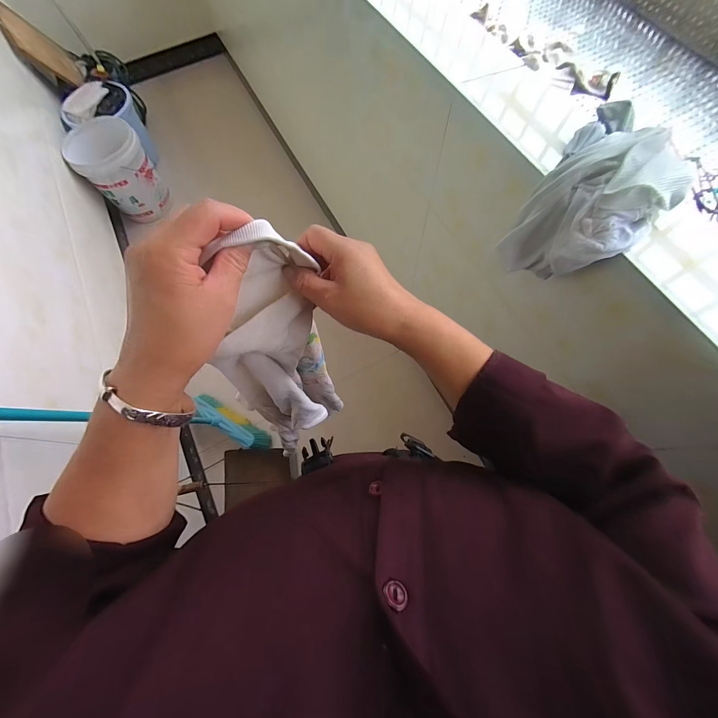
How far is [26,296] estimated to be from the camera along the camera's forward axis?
0.776 m

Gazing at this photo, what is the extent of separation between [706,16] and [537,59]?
0.350m

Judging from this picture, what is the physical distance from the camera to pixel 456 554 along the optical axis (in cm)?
19.0

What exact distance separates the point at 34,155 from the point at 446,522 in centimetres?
171.0

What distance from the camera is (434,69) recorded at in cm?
52.3

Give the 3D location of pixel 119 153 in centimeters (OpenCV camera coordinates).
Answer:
(-99.1, -85.0, 132.3)

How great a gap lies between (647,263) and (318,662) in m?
1.261

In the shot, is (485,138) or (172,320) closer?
(172,320)

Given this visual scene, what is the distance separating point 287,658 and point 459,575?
97 millimetres

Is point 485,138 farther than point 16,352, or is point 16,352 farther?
point 16,352

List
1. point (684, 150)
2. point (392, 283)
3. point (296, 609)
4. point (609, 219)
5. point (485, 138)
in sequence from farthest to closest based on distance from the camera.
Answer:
point (684, 150) → point (485, 138) → point (609, 219) → point (392, 283) → point (296, 609)

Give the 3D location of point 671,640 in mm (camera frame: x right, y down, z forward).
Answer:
(131, 118, 134)

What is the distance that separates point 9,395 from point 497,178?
970 mm

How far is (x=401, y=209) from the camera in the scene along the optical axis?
841mm

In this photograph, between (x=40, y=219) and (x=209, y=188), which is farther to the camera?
(x=209, y=188)

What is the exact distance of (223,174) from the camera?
1.999m

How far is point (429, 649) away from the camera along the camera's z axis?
0.154 m

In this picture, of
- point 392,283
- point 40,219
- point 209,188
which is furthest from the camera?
point 209,188

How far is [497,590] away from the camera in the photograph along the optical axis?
0.169 m

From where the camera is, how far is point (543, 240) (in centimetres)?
43.0

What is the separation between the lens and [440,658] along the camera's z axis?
15.1 cm

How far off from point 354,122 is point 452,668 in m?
1.108

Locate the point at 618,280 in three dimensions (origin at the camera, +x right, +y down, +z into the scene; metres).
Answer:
(0.339, -0.102, 0.418)
